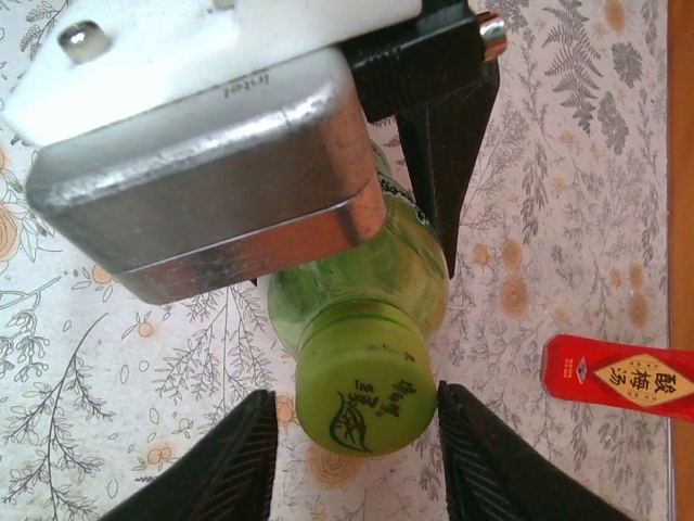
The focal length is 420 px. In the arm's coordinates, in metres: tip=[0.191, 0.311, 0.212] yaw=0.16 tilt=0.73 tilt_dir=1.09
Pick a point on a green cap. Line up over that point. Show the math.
Green cap: pixel (367, 402)
Spot straight below the gripper: (357, 405)
Offset right in the image ≈ -0.004 m
Offset up in the image ≈ 0.004 m
Image right, in the arm's axes = (cos(yaw), sin(yaw)) = (cos(0.16), sin(0.16)) = (0.987, 0.159)
Image up, in the arm's axes = (-sin(yaw), cos(yaw)) = (-0.159, 0.987)
Move = offset right · image right + offset up · image up = -0.004 · (0.987, 0.159) + 0.004 · (-0.159, 0.987) = (-0.005, 0.003) m
Target = tip + move = (0.191, 0.311) + (-0.005, 0.003) = (0.186, 0.314) m
Distance to move = √((-0.005)² + 0.003²) = 0.006 m
Lined up before moving (within 0.02 m)? 0.006 < 0.02, so yes
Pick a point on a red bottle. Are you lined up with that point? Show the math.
Red bottle: pixel (618, 376)
Spot straight below the gripper: (357, 405)
Offset right in the image ≈ 0.311 m
Offset up in the image ≈ -0.038 m, ignoring height (the point only appears above the landing spot because of the viewpoint)
Image right, in the arm's axes = (cos(yaw), sin(yaw)) = (cos(0.16), sin(0.16)) = (0.987, 0.159)
Image up, in the arm's axes = (-sin(yaw), cos(yaw)) = (-0.159, 0.987)
Move = offset right · image right + offset up · image up = 0.311 · (0.987, 0.159) + (-0.038) · (-0.159, 0.987) = (0.313, 0.012) m
Target = tip + move = (0.191, 0.311) + (0.313, 0.012) = (0.504, 0.323) m
Distance to move = √(0.313² + 0.012²) = 0.313 m
Lined up (within 0.02 m)? 0.313 ≥ 0.02, so no
